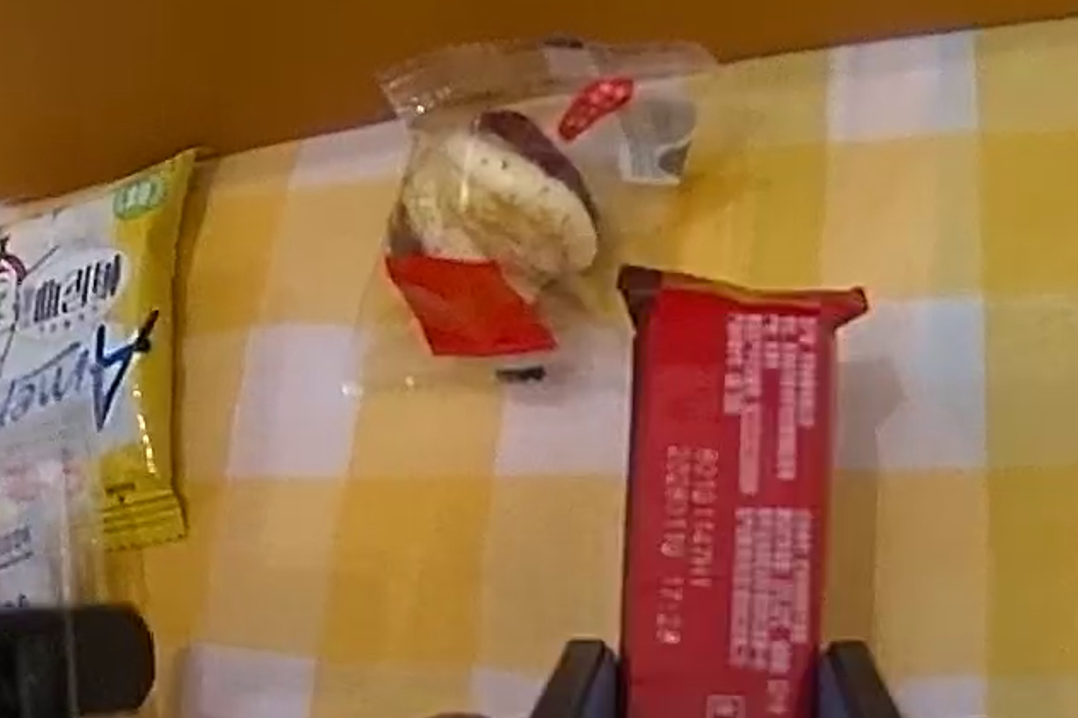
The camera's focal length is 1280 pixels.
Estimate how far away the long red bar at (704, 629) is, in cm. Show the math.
True size ≈ 2.3 cm
Edges: (622, 627), (821, 634)
Size in pixels = √((821 − 622)² + (634 − 627)²) = 199 px
Distance from the camera = focal length × true size ÷ size in pixels = 1280 × 2.3 ÷ 199 = 14.8 cm
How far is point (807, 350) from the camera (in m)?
0.15
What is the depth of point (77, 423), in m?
0.23
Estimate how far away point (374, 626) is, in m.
0.21
